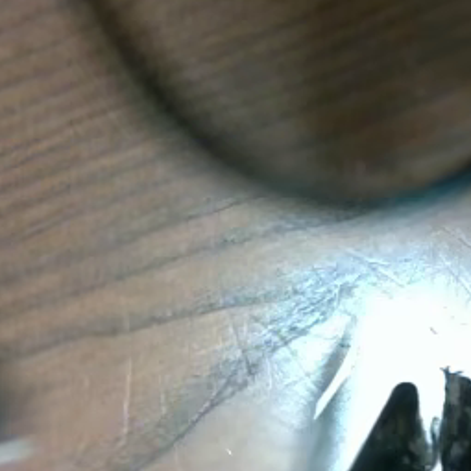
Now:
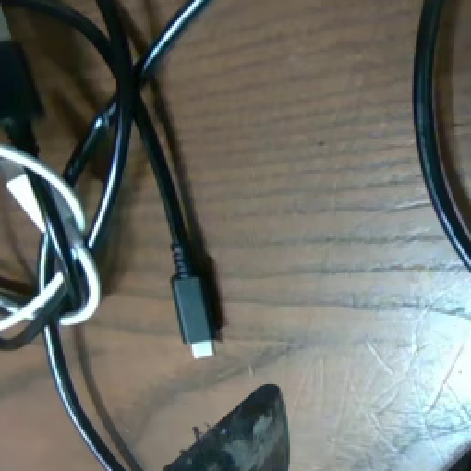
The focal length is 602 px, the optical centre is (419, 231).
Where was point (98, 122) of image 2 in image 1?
out of view
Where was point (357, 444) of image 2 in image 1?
out of view
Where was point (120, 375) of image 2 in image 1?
out of view
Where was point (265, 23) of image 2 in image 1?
out of view
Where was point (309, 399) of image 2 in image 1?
out of view
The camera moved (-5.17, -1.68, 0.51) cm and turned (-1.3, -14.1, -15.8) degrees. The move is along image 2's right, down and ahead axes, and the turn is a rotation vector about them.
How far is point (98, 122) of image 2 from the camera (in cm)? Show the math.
In image 1: out of view, so can't triangulate
Depth by eye ≈ 17.7 cm
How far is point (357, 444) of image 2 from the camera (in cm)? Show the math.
In image 1: out of view, so can't triangulate
Depth by eye ≈ 18.0 cm
